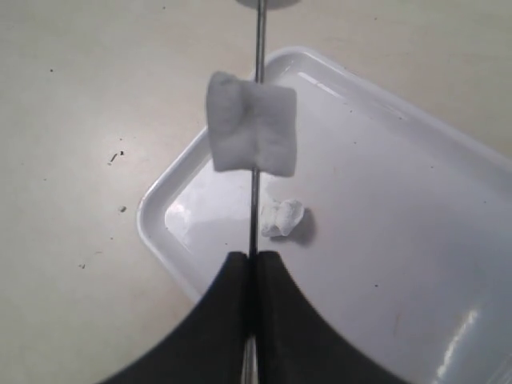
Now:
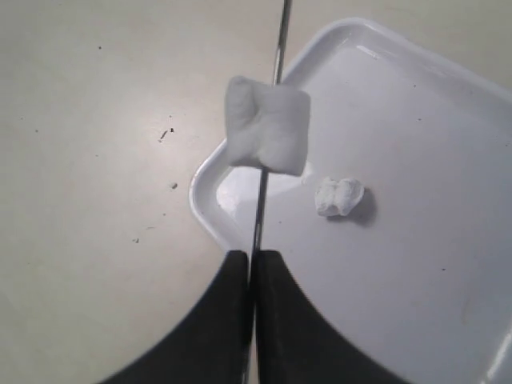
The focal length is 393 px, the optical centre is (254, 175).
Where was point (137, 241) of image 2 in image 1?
[83, 266]
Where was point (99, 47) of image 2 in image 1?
[51, 70]
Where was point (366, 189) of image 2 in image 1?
[307, 209]
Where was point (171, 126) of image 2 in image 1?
[121, 148]
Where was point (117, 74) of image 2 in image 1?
[68, 97]
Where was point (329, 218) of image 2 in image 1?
[272, 238]
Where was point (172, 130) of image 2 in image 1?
[122, 152]
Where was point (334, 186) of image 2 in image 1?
[276, 208]
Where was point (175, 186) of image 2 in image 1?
[124, 209]
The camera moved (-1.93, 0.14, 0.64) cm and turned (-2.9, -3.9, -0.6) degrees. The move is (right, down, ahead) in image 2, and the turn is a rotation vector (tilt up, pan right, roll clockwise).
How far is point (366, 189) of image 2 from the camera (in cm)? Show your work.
Same point in image 1: (307, 209)
Lens distortion: small
With the camera's turn undone = (307, 209) rotated by (2.9, 3.9, 0.6) degrees = (334, 190)
Disparity in x = 334 − 366 = -32 px
Pixels from centre = 334 − 254 = 80 px
Depth = (focal length × move right − pixels from centre × move ahead) ÷ disparity = (393 × (-1.93) − 80 × 0.64) ÷ (-32) = (-758.49 − 51.2) ÷ (-32) = -809.69 ÷ (-32) = 25.3 cm
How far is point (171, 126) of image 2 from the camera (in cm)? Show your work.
Same point in image 1: (121, 148)
Lens distortion: small
With the camera's turn undone = (121, 148) rotated by (2.9, 3.9, 0.6) degrees = (150, 127)
Disparity in x = 150 − 171 = -21 px
Pixels from centre = 150 − 254 = -104 px
Depth = (focal length × move right − pixels from centre × move ahead) ÷ disparity = (393 × (-1.93) − (-104) × 0.64) ÷ (-21) = (-758.49 − (-66.56)) ÷ (-21) = -691.93 ÷ (-21) = 32.9 cm
